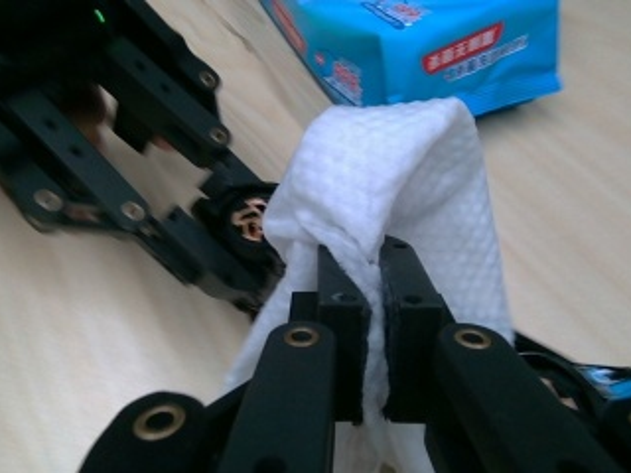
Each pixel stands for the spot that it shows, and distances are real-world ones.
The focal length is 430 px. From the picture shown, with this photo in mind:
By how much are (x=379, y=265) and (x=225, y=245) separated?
7.5cm

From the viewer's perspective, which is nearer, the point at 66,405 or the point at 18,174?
the point at 18,174

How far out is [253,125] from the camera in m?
0.252

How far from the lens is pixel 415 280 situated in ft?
0.268

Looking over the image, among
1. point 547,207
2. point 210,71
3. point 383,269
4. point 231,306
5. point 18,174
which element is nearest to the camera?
point 383,269

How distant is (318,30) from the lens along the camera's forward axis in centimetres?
23.6

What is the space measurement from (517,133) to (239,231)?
0.188m

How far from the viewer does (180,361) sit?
0.566 ft

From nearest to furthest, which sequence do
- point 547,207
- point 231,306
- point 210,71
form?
1. point 210,71
2. point 231,306
3. point 547,207

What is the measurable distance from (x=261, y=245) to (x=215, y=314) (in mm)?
53

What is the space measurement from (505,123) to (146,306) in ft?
0.732

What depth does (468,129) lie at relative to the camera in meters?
0.115

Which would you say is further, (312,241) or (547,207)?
(547,207)

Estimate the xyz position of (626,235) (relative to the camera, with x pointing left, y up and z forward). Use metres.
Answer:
(-0.155, 0.000, 0.210)

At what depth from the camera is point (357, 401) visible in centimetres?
7.7

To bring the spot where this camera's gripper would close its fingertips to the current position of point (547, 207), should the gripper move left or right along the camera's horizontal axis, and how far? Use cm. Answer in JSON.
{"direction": "right", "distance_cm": 11.0}

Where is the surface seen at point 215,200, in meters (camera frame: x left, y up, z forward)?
(0.035, 0.013, 0.154)

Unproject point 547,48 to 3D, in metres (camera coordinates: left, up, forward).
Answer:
(-0.126, 0.102, 0.229)

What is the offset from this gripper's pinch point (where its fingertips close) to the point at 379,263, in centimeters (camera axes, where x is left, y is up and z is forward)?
(-0.4, 0.1, -2.0)

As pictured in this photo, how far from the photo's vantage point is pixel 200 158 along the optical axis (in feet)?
0.528

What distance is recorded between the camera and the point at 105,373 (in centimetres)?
16.9

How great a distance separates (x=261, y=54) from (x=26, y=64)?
191 millimetres

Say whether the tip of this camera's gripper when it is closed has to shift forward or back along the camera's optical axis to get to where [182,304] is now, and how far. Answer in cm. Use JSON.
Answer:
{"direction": "forward", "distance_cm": 7.4}

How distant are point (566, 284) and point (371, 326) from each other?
0.497 ft

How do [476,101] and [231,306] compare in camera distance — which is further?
[476,101]

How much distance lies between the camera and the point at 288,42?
0.300 metres

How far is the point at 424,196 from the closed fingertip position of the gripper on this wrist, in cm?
2.7
